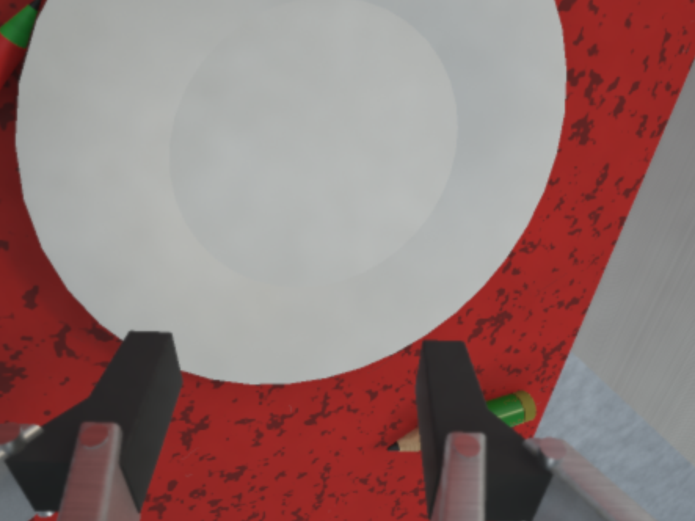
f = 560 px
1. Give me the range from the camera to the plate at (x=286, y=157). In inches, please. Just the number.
7.7
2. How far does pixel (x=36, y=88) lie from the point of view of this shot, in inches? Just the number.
5.9
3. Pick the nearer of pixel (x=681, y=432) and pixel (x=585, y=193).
pixel (x=585, y=193)
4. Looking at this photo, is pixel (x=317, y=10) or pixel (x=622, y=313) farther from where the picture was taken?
pixel (x=622, y=313)
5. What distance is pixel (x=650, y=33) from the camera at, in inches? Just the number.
9.0
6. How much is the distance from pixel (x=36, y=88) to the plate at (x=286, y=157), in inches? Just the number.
3.0
